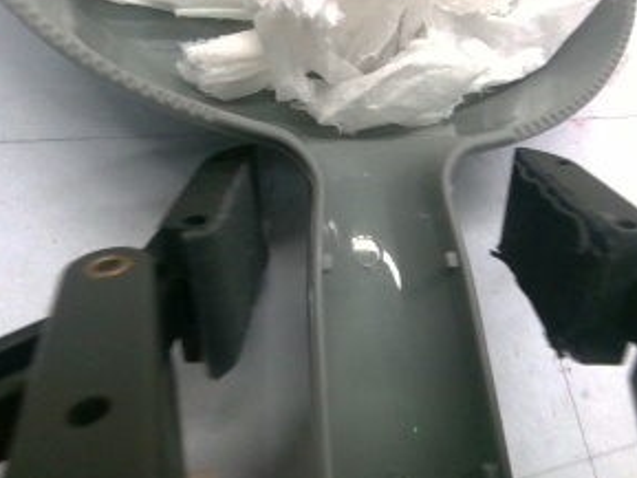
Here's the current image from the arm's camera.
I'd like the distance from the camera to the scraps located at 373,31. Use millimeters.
I'd say 106 millimetres.
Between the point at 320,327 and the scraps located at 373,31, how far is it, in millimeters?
My estimate is 67 millimetres.
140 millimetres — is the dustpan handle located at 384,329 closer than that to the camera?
yep
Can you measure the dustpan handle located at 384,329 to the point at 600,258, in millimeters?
That's roughly 38 millimetres.
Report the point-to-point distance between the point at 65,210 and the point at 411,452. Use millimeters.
Around 88 millimetres, point to point.
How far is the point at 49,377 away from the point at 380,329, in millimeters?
Straight line: 52 millimetres.
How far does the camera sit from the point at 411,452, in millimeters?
That's 77 millimetres.
